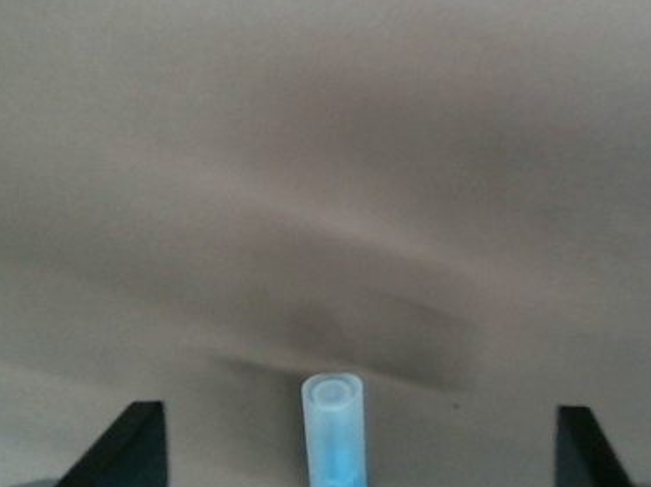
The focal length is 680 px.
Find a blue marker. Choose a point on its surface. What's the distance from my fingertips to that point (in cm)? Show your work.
Where the fingertips would meet: at (368, 423), depth: about 16.4 cm
Blue marker: at (329, 393), depth: about 17.4 cm
Ahead = object depth - fingertip depth = 17.4 - 16.4 = 1.0 cm
Right of the fingertips: about -1.1 cm
Down from the fingertips: about -0.4 cm
Distance = sqrt(ahead^2 + right^2 + down^2) = sqrt(1.0^2 + (-1.1)^2 + (-0.4)^2) = 1.5 cm
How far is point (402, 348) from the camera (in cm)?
17.4
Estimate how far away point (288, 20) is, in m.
0.15
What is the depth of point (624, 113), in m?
0.15
